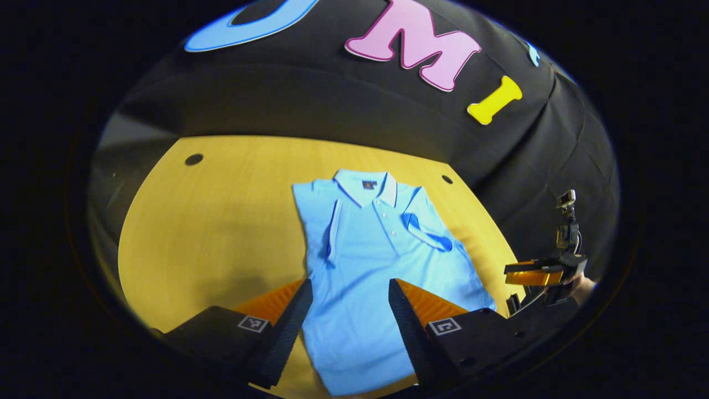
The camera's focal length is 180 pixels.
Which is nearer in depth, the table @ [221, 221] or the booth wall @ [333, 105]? table
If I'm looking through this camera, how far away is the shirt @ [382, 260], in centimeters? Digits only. 29.2
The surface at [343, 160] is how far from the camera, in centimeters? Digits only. 48.8
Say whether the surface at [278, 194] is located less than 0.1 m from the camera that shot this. Nope
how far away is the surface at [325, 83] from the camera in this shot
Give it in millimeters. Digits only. 312
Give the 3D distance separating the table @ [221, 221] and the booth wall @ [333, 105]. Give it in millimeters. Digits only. 391
